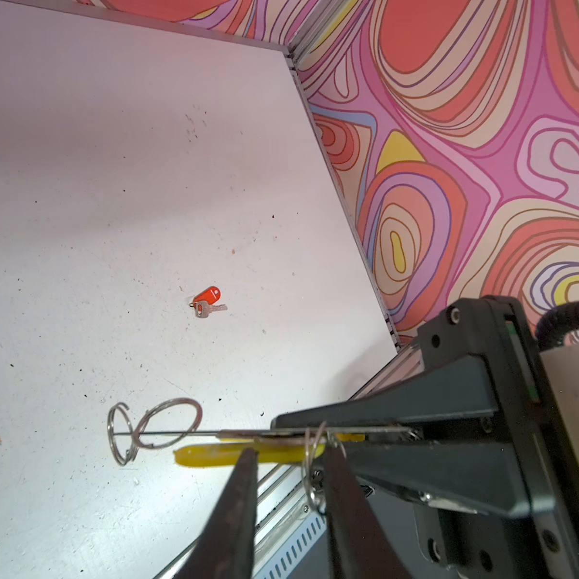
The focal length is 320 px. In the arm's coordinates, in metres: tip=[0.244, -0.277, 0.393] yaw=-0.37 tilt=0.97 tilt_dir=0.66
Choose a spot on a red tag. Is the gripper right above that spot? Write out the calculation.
Red tag: pixel (210, 298)
Spot straight below the gripper: (91, 420)
Error right in the picture ~ 0.133 m
Error up in the picture ~ 0.160 m
Picture right, in the arm's axes = (cos(yaw), sin(yaw)) = (cos(-0.37), sin(-0.37)) = (0.932, -0.362)
Picture up, in the arm's axes = (-sin(yaw), cos(yaw)) = (0.362, 0.932)
Move = error right * picture right + error up * picture up = 0.133 * (0.932, -0.362) + 0.160 * (0.362, 0.932) = (0.182, 0.101) m
Target = tip + move = (0.244, -0.277) + (0.182, 0.101) = (0.426, -0.176) m
Distance to move = sqrt(0.182**2 + 0.101**2) = 0.208 m
Lined up (within 0.02 m)? 0.208 >= 0.02, so no
